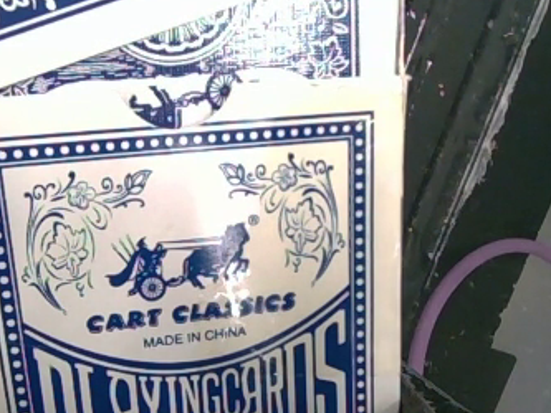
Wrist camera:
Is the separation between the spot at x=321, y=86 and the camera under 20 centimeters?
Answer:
Yep
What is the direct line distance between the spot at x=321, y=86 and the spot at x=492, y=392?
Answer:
The distance is about 33 centimeters.
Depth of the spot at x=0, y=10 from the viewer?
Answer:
Maybe 9 centimeters.
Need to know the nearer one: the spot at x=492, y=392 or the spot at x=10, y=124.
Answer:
That would be the spot at x=10, y=124.
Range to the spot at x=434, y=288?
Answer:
Depth: 37 centimeters.
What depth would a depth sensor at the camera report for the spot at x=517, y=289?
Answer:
38 centimeters, roughly.
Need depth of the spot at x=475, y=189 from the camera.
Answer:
36 centimeters from the camera.
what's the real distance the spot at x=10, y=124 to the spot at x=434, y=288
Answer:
30 centimeters
